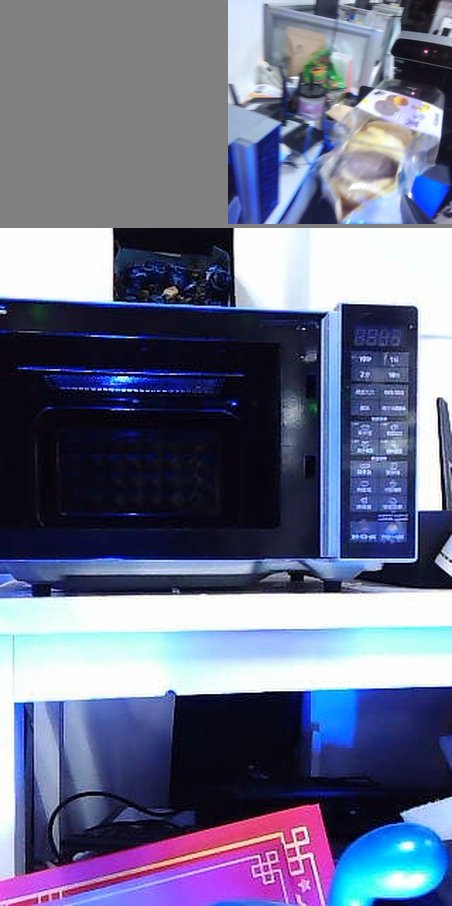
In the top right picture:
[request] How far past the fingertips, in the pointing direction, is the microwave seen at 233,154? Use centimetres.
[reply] I'd say 20.9 centimetres.
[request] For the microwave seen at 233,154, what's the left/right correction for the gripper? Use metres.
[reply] Just about 0.169 metres left.
